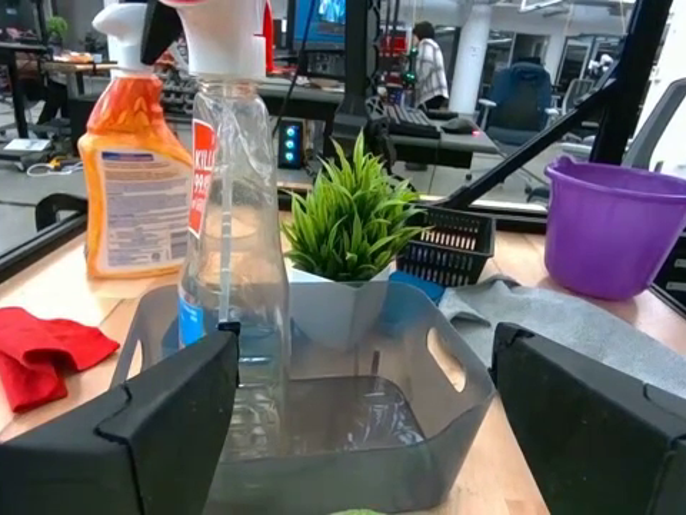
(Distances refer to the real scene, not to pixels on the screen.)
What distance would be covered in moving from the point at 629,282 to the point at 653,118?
7.335ft

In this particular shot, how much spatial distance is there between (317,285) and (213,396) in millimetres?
246

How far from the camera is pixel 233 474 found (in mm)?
215

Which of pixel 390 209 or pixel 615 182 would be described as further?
pixel 615 182

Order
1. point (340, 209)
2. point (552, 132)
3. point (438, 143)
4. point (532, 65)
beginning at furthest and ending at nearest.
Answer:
point (532, 65), point (438, 143), point (552, 132), point (340, 209)

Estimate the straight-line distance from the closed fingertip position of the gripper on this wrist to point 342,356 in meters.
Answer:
0.255

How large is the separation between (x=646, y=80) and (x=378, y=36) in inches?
15.14

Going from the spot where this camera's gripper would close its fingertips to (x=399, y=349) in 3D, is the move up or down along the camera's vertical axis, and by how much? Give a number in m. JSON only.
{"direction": "down", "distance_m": 0.049}

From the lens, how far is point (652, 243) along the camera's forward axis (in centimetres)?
49.0

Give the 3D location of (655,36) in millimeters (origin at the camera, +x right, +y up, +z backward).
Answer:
(423, 300, -642)

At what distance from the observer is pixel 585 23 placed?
4065 millimetres

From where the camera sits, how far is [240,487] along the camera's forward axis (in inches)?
8.68

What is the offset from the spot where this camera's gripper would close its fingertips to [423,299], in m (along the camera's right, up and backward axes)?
(0.048, -0.008, -0.203)

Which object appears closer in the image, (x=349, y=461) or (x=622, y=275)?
(x=349, y=461)

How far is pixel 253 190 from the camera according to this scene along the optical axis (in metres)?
0.208

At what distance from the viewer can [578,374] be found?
7.9 centimetres

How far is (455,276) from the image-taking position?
51.5 centimetres

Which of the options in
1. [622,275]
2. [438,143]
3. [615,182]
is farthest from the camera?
[438,143]

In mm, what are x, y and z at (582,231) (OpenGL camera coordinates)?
(260, 29, -512)

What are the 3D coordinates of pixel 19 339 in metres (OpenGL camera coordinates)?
(-0.231, -0.059, -0.319)

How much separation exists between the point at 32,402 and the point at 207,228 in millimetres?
208

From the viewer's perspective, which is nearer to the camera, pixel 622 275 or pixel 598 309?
pixel 598 309

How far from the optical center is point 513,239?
0.715 m

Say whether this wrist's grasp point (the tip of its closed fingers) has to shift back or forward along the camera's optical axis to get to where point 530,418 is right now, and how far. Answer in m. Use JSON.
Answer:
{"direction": "back", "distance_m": 0.018}

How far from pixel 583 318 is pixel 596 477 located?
425 mm

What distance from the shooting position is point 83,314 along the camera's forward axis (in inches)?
16.27

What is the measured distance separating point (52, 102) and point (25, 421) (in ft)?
15.498
